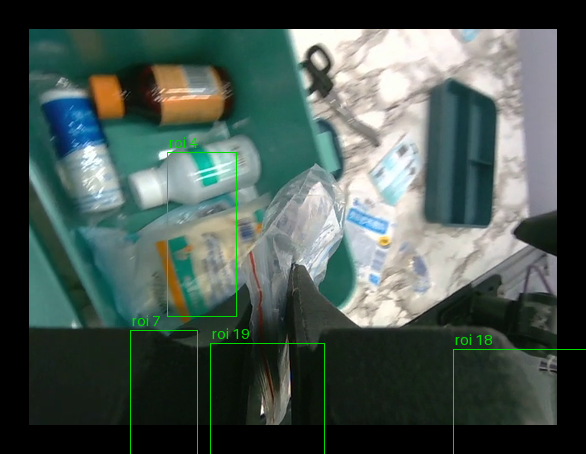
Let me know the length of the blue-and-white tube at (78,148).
Roughly 0.084 m at its longest.
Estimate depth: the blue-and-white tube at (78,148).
The camera is 0.219 m from the blue-and-white tube at (78,148).
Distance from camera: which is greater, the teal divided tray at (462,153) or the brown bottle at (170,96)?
The teal divided tray, it's more distant.
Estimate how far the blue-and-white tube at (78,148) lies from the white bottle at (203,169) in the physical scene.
I get 0.084 m.
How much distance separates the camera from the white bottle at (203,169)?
I'd say 0.250 m.
